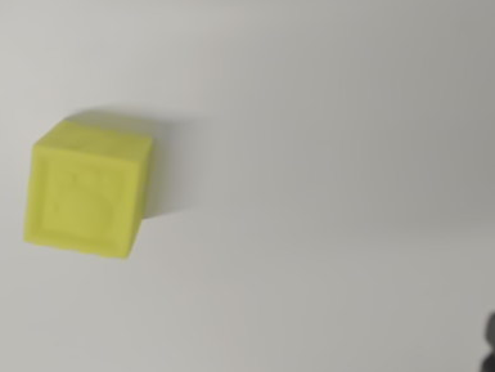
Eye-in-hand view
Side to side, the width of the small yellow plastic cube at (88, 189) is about 0.058m.
